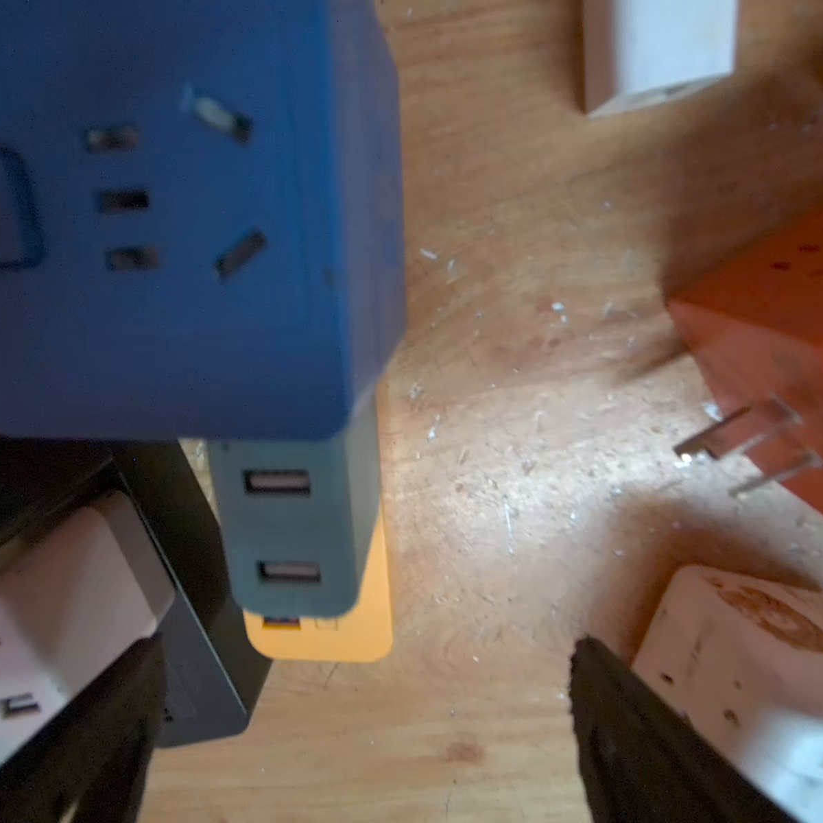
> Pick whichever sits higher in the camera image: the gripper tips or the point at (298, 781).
The gripper tips.
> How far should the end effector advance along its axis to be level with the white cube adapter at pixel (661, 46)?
6.2 centimeters.
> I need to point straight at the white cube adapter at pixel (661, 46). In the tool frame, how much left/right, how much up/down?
Right 6.7 centimeters and up 10.7 centimeters.
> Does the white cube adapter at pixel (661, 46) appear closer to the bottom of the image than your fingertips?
No.
